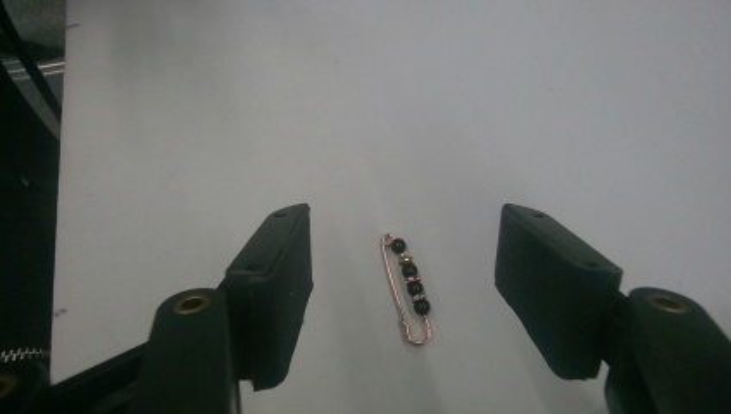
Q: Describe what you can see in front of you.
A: My two dark gripper fingers are open on either side of a small pin threaded with beads. It lies on a plain, pale surface. Along the left edge there is a dark area, with part of a zipper visible near the bottom.
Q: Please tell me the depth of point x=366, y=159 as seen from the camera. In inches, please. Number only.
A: 8.3
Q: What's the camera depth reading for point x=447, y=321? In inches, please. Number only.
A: 6.8
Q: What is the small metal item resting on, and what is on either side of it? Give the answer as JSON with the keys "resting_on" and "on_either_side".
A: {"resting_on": "a pale, plain surface", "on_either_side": "the two gripper fingers"}
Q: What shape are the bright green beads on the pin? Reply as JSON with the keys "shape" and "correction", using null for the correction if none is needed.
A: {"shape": "round", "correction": "The larger beads are black, not bright green."}
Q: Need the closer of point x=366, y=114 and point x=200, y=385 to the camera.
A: point x=200, y=385
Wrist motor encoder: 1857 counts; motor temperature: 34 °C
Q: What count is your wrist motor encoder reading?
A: 1857 counts
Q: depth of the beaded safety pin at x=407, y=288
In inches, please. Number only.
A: 6.9
